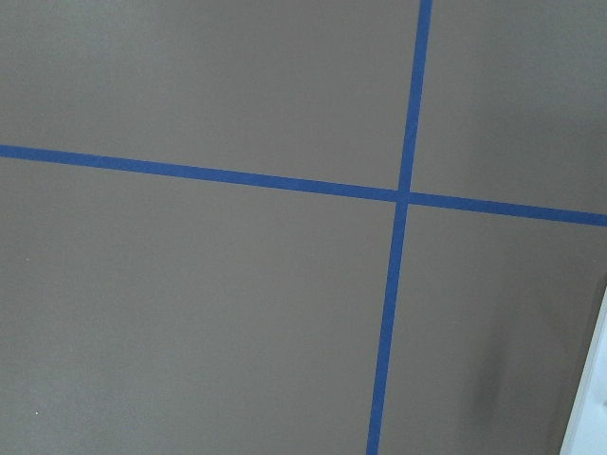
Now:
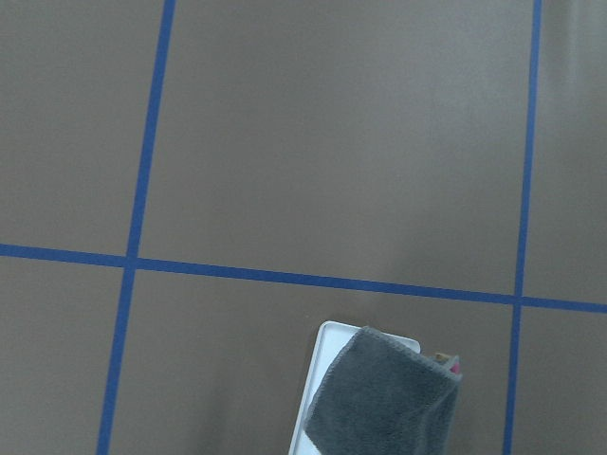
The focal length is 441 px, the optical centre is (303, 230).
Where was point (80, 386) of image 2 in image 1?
[354, 323]
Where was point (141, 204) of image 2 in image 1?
[413, 133]
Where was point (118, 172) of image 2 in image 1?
[389, 98]
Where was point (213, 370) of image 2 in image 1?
[488, 315]
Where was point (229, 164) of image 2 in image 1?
[509, 85]
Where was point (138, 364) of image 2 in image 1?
[411, 304]
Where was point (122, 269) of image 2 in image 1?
[395, 204]
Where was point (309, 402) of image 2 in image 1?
[595, 356]
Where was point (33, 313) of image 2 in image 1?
[309, 247]
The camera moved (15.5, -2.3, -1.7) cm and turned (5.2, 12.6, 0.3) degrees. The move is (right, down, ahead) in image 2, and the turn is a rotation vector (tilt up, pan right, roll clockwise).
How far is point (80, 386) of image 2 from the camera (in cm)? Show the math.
In image 1: (354, 323)
Lens distortion: small
Without the rotation = (354, 323) rotated by (-5.2, -12.6, -0.3) degrees = (257, 366)
Parallax in x = 257 − 80 = 177 px
Pixels from centre = 257 − 303 = -46 px
Depth = (focal length × move right − pixels from centre × move ahead) ÷ parallax = (441 × 15.5 − (-46) × (-1.7)) ÷ 177 = (6835.5 − 78.2) ÷ 177 = 6757.3 ÷ 177 = 38.2 cm
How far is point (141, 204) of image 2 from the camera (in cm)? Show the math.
In image 1: (413, 133)
Lens distortion: small
Without the rotation = (413, 133) rotated by (-5.2, -12.6, -0.3) degrees = (312, 176)
Parallax in x = 312 − 141 = 171 px
Pixels from centre = 312 − 303 = 9 px
Depth = (focal length × move right − pixels from centre × move ahead) ÷ parallax = (441 × 15.5 − 9 × (-1.7)) ÷ 171 = (6835.5 − (-15.3)) ÷ 171 = 6850.8 ÷ 171 = 40.1 cm
